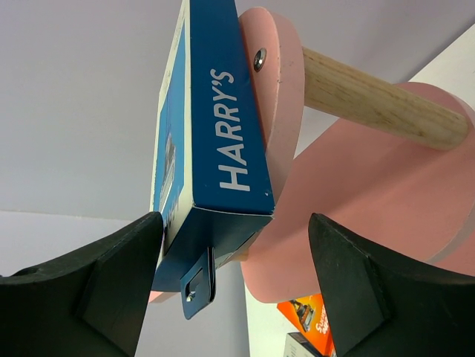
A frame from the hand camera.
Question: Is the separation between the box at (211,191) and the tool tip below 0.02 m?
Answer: No.

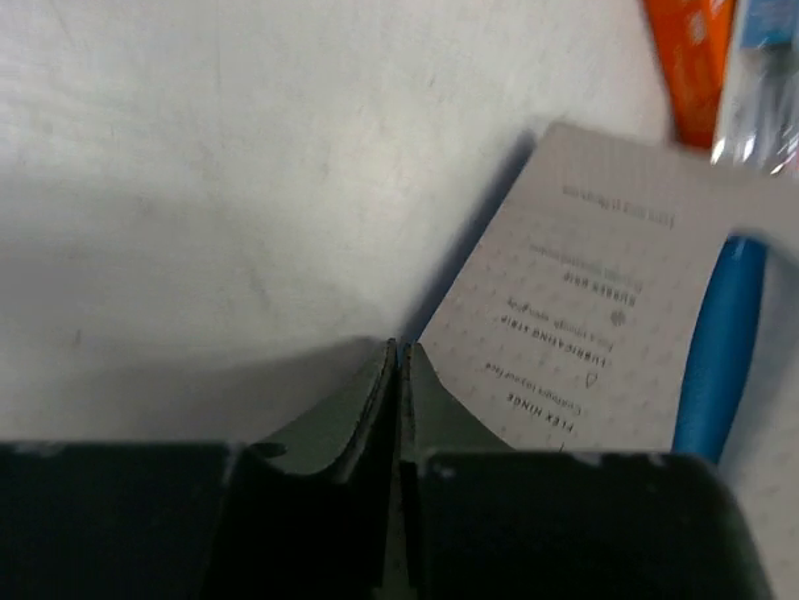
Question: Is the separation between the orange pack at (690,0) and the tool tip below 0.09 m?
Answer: No.

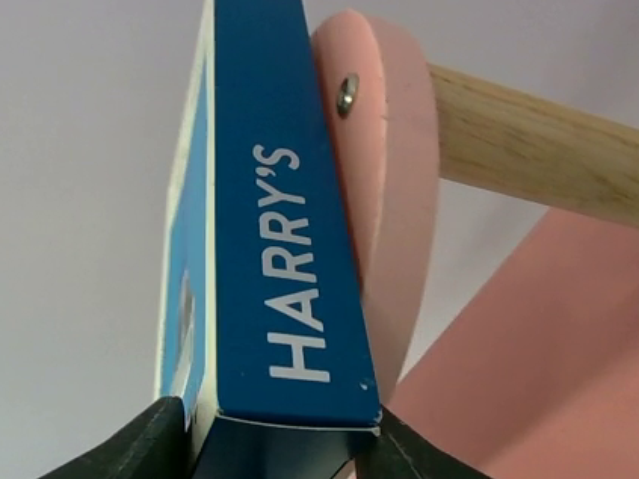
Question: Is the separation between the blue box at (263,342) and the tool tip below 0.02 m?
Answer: No.

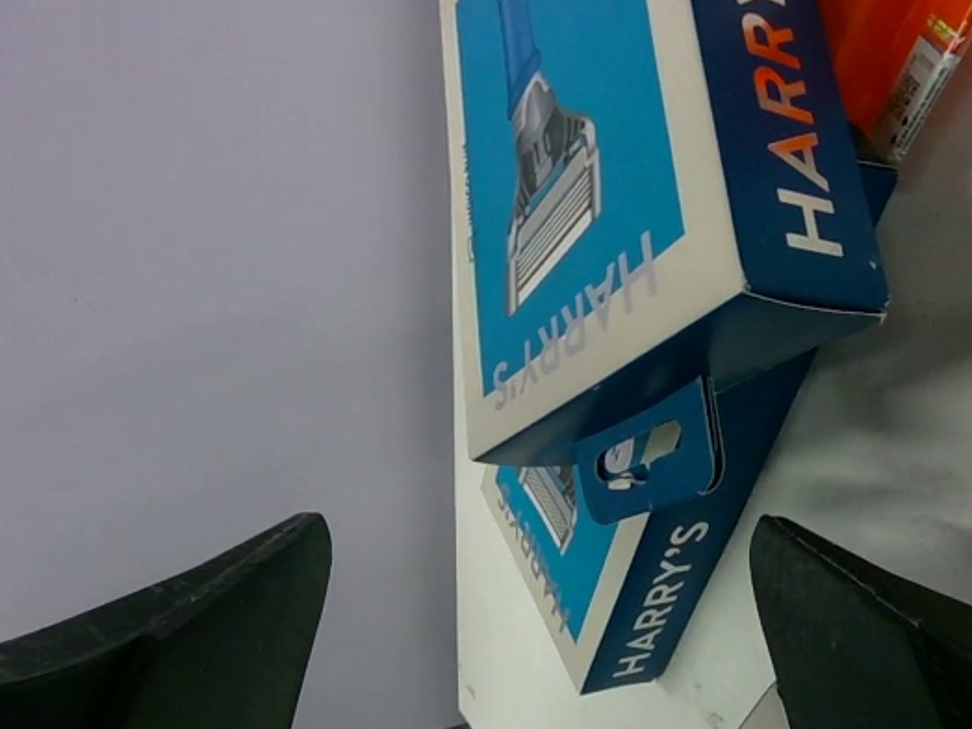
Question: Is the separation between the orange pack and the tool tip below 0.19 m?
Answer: Yes.

